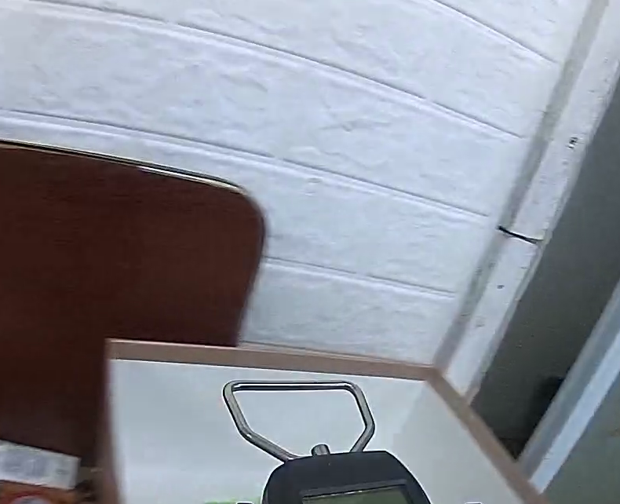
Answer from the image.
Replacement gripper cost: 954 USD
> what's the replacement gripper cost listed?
The replacement gripper cost is listed as 954 USD.
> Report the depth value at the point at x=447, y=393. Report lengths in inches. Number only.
17.4
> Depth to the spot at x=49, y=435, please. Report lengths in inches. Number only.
15.5
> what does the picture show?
It shows a dark handheld-looking device with a metal loop in an open white-sided container, with a brown panel and a white brick-patterned wall behind.
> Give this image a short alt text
A dark device with a metal loop handle in a white-walled open box beside a white brick-patterned wall.
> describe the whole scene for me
An open box or drawer with white inner walls and brown edges sits in front of a white brick-patterned wall. Inside it is a dark device with a small screen and a metal loop on top. A dark reddish-brown panel with a rounded corner stands to the left, and a white vertical trim runs down the wall on the right.
